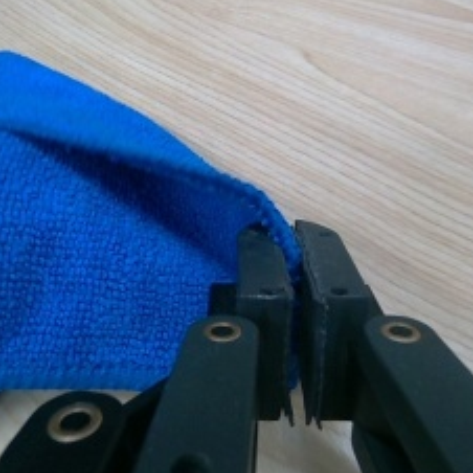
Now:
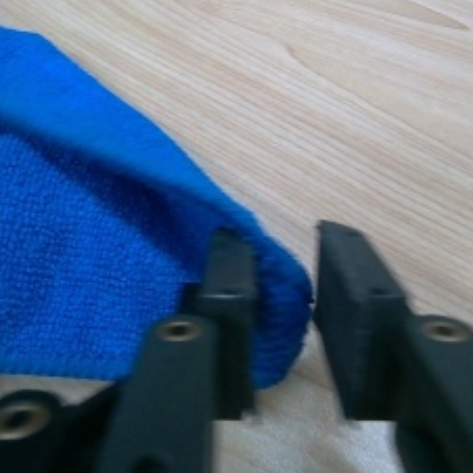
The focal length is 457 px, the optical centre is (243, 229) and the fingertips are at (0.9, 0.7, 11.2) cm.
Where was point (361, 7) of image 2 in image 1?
[381, 6]
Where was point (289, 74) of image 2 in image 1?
[307, 81]
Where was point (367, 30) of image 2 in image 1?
[390, 31]
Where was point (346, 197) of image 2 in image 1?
[376, 218]
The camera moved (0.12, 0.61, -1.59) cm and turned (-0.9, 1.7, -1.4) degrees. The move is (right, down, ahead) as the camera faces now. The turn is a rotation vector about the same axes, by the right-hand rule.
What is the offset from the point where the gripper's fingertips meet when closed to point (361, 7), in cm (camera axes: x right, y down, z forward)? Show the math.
Same point in image 1: (381, 6)
Lens distortion: small, but the point shifts too little to triangulate reliably
Estimated depth ≈ 20.0 cm
Right of the camera = (x - centre x) * depth / focal length = (361 - 243) * 20.0 / 457 = 5.2 cm
Down from the camera = (y - centre y) * depth / focal length = (7 - 229) * 20.0 / 457 = -9.7 cm
Offset = (right, down, depth) - fingertips = (5.2, -9.7, 20.0) - (0.9, 0.7, 11.2) = (4.3, -10.4, 8.8) cm
Between the fingers? no
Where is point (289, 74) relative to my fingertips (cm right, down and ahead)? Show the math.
Same point in image 1: (307, 81)
Lens distortion: small
Corrected for the turn = (307, 81) rotated by (0.9, -1.7, 1.4) degrees = (297, 75)
Parallax in x = 297 - 289 = 8 px, too small to triangulate
Estimated depth ≈ 18.0 cm
Right of the camera = (x - centre x) * depth / focal length = (289 - 243) * 18.0 / 457 = 1.8 cm
Down from the camera = (y - centre y) * depth / focal length = (74 - 229) * 18.0 / 457 = -6.1 cm
Offset = (right, down, depth) - fingertips = (1.8, -6.1, 18.0) - (0.9, 0.7, 11.2) = (0.9, -6.8, 6.8) cm
Between the fingers? no
